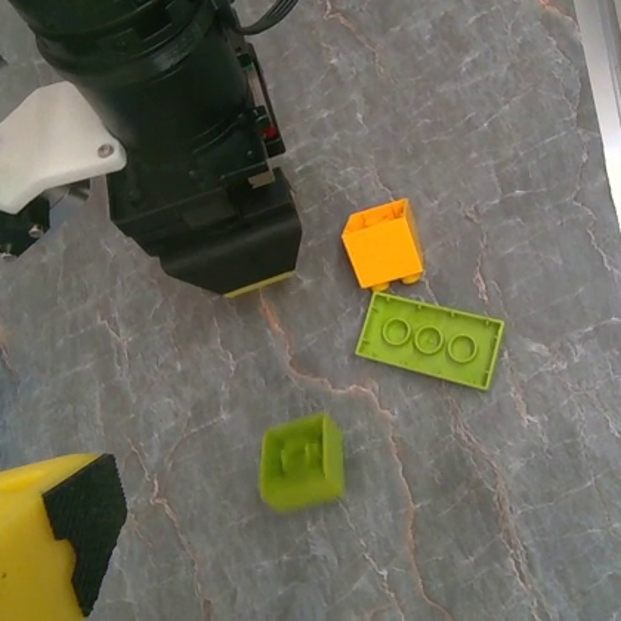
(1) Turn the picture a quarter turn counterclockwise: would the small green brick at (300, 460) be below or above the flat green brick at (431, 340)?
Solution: below
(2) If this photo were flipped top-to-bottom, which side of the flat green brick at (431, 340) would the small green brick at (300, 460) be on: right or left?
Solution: left
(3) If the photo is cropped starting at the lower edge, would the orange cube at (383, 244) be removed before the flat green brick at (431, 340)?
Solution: no
